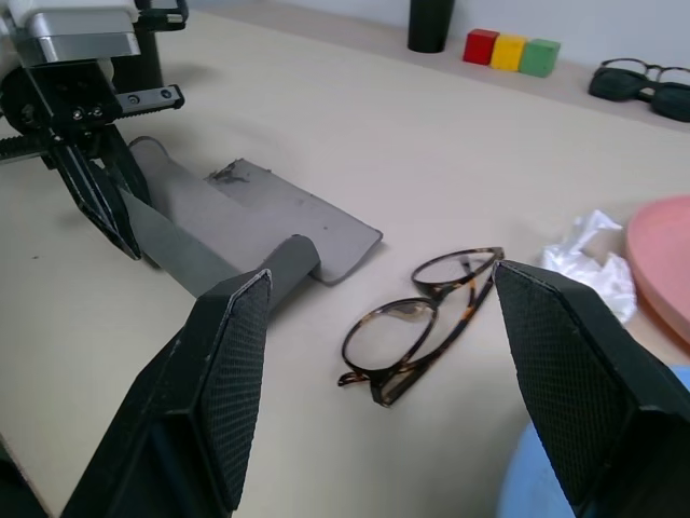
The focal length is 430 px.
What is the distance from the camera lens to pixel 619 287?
0.778 ft

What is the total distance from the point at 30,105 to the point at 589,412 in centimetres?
27.1

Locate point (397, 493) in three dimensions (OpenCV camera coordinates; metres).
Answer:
(0.023, 0.096, 0.172)

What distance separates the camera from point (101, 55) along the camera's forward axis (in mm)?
181

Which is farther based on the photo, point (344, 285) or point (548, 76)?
point (548, 76)

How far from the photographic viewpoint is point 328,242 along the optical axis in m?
0.291

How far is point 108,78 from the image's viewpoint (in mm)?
241

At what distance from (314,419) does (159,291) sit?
123 millimetres

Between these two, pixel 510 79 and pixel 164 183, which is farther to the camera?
pixel 510 79

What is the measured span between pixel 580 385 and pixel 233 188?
30.3 centimetres

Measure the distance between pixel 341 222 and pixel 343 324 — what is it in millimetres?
92

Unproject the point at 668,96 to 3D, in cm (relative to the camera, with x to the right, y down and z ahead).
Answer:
(39.0, -19.2, 50.5)

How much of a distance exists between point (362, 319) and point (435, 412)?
2.48 inches

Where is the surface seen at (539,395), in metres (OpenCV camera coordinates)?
(0.038, 0.026, 0.081)

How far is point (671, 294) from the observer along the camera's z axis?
0.818ft

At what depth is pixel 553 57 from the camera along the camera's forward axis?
604mm

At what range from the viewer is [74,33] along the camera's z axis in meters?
0.174

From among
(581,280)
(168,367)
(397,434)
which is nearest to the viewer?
(168,367)

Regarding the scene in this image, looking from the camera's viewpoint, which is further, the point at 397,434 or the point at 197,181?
the point at 197,181

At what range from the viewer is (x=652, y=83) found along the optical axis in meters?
0.527

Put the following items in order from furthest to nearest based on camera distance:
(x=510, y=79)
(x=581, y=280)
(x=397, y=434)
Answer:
(x=510, y=79) → (x=581, y=280) → (x=397, y=434)

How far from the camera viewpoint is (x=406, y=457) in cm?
18.4
